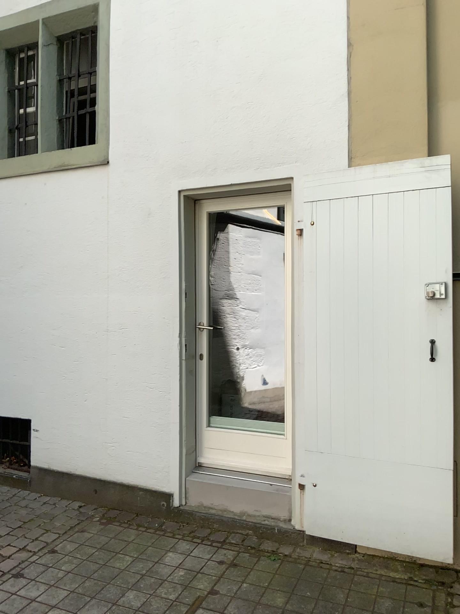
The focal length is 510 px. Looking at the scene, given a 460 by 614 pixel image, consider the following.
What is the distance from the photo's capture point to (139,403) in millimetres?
3441

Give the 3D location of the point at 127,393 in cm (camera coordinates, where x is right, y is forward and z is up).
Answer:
(-71, 348, -60)

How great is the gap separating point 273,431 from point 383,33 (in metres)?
2.48

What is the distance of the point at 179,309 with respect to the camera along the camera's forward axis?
336 centimetres

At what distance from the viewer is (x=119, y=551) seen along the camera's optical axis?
290 centimetres

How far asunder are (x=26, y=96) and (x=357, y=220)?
3.03 m

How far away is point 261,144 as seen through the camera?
310 centimetres

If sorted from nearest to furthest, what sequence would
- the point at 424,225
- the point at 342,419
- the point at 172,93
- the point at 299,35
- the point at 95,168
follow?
the point at 424,225 → the point at 342,419 → the point at 299,35 → the point at 172,93 → the point at 95,168

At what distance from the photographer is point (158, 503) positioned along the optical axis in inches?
133

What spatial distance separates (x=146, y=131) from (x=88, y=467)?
2367 mm

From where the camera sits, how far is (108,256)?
11.7 ft

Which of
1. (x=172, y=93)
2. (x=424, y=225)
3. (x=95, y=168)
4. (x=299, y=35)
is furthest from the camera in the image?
(x=95, y=168)

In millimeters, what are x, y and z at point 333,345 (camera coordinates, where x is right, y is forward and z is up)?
(566, 2830, -223)

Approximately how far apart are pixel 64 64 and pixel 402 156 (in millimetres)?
2778

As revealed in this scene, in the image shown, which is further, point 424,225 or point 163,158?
point 163,158

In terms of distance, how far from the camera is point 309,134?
9.77 feet

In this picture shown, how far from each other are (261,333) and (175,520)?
1833mm

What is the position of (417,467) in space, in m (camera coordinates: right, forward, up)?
(0.96, 2.62, -0.83)

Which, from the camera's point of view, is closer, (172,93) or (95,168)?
(172,93)

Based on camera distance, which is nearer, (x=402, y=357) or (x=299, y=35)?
(x=402, y=357)

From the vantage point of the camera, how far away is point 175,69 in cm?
337

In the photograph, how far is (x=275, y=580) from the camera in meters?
2.61

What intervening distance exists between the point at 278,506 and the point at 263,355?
164cm
